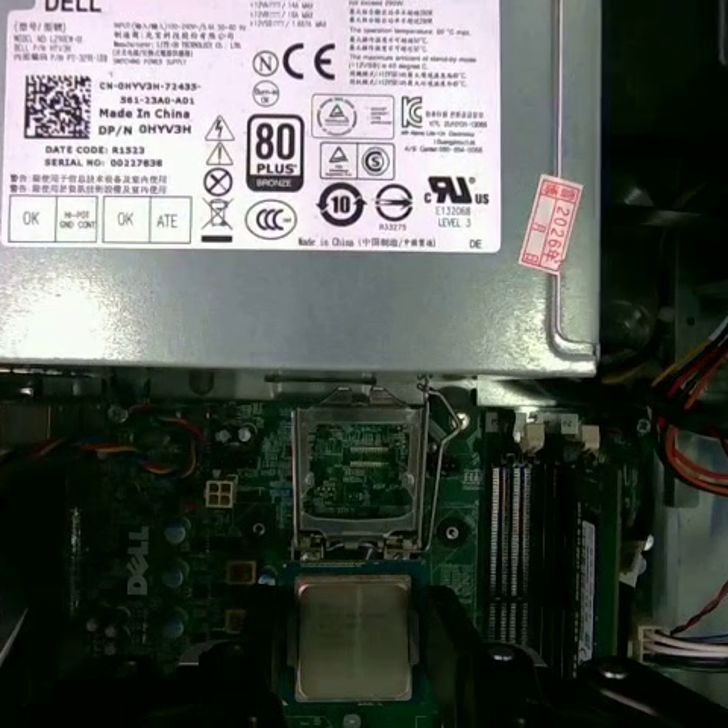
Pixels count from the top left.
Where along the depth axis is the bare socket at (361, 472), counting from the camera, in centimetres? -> 24 cm
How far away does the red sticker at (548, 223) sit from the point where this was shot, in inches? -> 4 in
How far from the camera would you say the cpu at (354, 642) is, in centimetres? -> 15 cm
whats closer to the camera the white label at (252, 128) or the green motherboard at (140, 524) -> the white label
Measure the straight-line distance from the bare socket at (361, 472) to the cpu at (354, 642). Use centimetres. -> 9 cm
